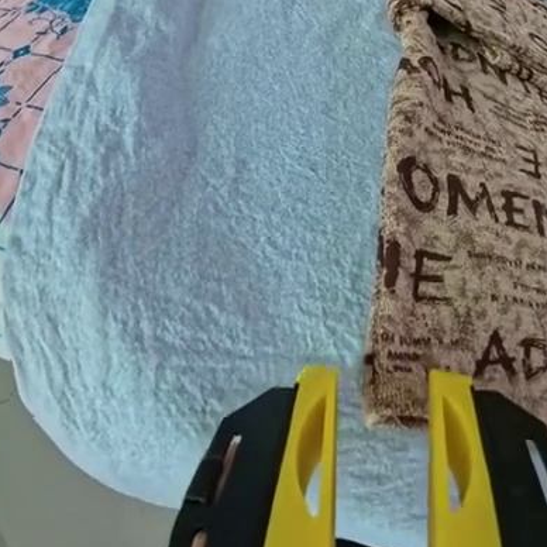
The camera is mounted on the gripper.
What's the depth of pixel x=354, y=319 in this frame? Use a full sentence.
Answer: From the lens, pixel x=354, y=319 is about 10.2 inches away.
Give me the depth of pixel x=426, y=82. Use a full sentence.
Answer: From the viewpoint of this photo, pixel x=426, y=82 is 13.1 inches away.
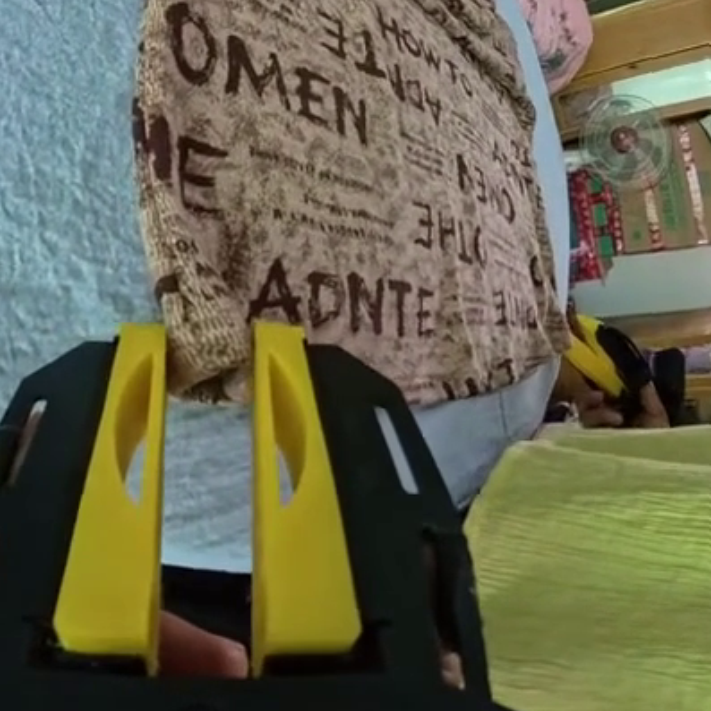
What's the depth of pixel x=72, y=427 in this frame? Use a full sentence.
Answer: From the lens, pixel x=72, y=427 is about 3.1 inches away.
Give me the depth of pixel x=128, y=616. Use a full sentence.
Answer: From the viewpoint of this photo, pixel x=128, y=616 is 2.3 inches away.
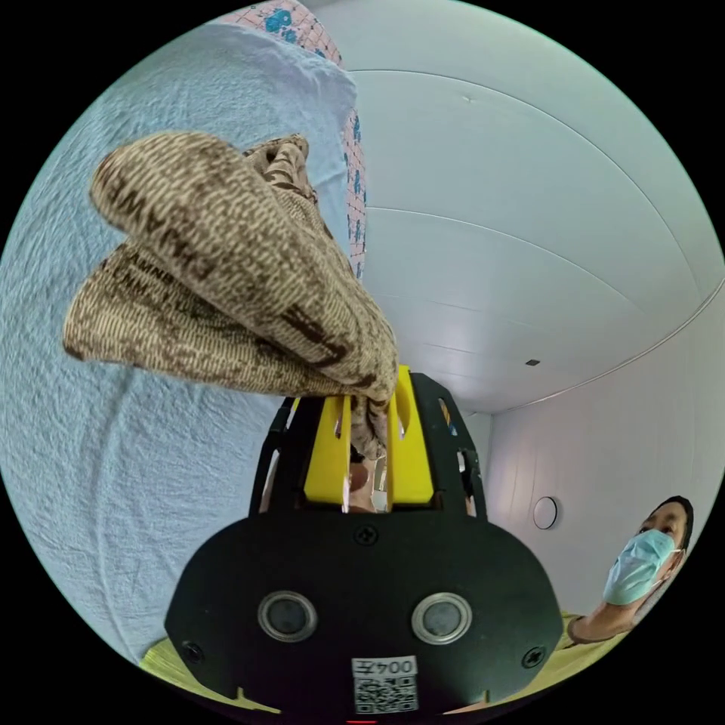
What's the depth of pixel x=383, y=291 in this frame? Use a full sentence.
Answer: From the lens, pixel x=383, y=291 is about 58.3 inches away.
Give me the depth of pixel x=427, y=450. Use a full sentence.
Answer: From the viewpoint of this photo, pixel x=427, y=450 is 3.0 inches away.
